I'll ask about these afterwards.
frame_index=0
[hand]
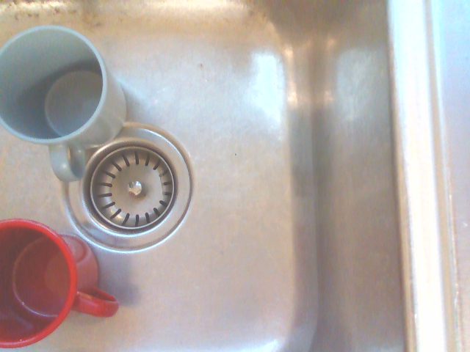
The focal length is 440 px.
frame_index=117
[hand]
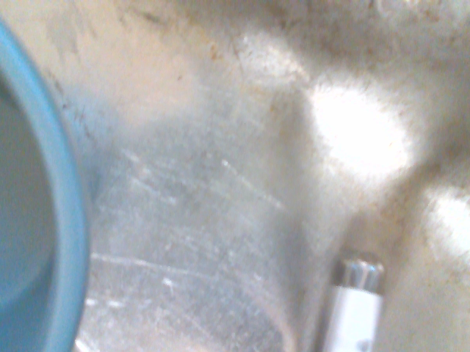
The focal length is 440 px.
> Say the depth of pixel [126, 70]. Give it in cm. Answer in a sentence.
That's 15cm.
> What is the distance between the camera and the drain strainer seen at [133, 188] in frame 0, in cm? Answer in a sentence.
I'd say 41cm.
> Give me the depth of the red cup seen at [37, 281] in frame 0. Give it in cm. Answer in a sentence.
It's roughly 38cm from the lens.
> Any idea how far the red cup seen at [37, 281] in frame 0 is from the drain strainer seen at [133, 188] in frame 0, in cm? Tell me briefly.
Just about 11cm.
